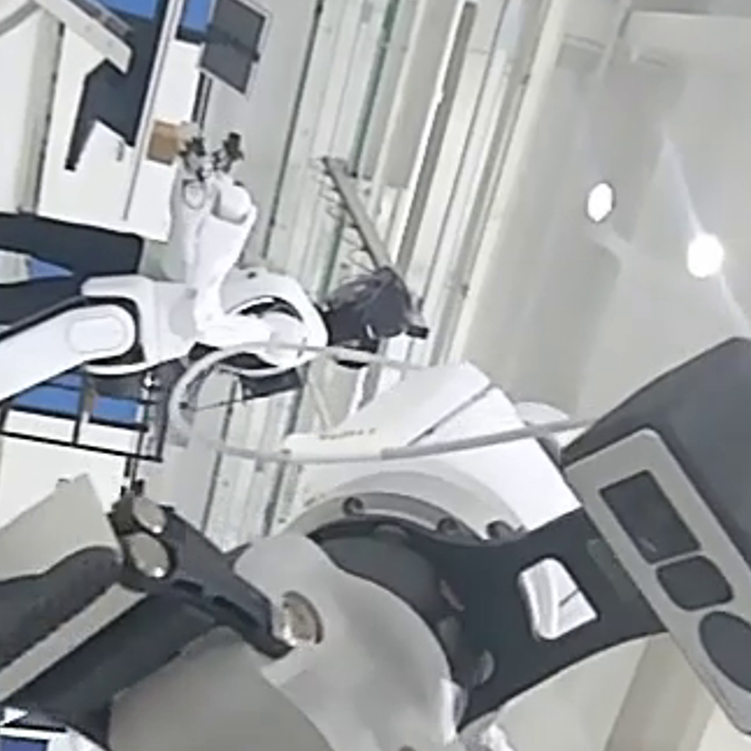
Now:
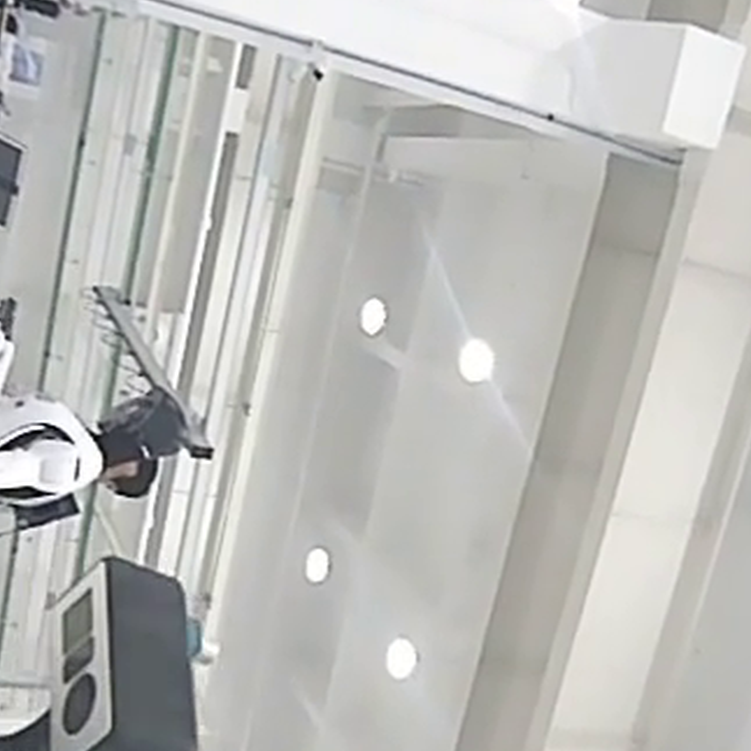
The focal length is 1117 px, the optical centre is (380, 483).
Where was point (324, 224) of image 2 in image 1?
[558, 103]
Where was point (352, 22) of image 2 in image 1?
out of view
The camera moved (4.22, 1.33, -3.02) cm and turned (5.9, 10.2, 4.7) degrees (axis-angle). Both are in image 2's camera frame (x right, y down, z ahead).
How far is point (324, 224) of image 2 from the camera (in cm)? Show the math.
Match in image 1: (558, 103)
Lens distortion: small
With the camera's turn undone = (558, 103) rotated by (-5.9, -10.2, -4.7) degrees = (330, 226)
Shift in x = 330 - 324 = 6 px, too small to triangulate
Estimated depth: about 662.0 cm
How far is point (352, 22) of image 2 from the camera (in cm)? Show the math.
Match in image 1: out of view, so can't triangulate
Estimated depth: about 468.3 cm
